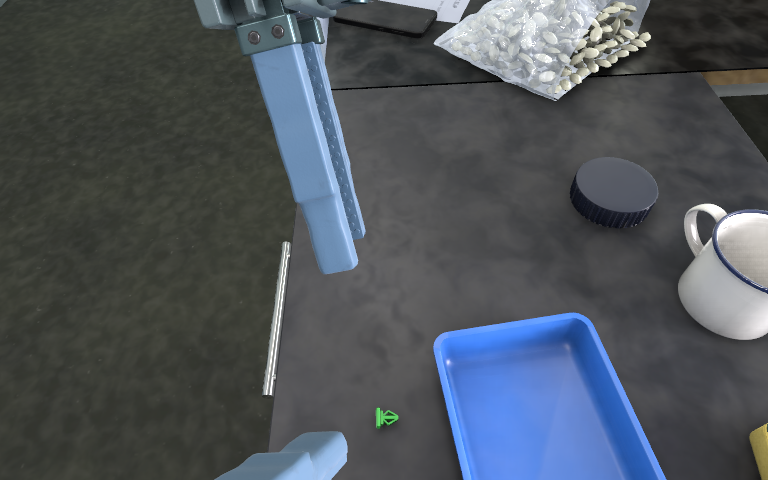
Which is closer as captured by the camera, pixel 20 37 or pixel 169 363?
pixel 169 363

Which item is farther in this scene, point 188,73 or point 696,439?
point 188,73

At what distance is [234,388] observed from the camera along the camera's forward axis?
1210mm

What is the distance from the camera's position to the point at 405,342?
17.33 inches

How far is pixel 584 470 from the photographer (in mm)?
366

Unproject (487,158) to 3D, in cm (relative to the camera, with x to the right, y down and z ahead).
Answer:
(12.5, -9.9, 58.6)

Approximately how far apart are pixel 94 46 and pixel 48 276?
1.349 metres

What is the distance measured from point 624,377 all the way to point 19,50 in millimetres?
2851

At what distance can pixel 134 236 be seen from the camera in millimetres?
1532

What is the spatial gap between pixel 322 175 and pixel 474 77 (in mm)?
551

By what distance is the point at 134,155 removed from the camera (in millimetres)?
1774

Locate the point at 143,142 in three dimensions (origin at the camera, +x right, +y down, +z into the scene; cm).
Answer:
(-90.3, -36.6, 181.8)

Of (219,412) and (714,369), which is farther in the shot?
(219,412)

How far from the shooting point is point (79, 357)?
128.0 cm

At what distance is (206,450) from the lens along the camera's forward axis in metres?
1.120

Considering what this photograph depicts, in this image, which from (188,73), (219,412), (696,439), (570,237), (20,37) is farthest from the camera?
(20,37)

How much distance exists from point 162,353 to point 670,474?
1220mm

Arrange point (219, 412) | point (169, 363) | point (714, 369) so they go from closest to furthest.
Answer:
1. point (714, 369)
2. point (219, 412)
3. point (169, 363)

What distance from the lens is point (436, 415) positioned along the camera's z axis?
399 mm

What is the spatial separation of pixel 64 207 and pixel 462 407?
1688 millimetres

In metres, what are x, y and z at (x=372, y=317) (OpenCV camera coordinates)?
(-0.011, 0.073, 0.458)

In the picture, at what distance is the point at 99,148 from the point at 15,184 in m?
0.295

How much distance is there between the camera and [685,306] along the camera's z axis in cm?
44.5
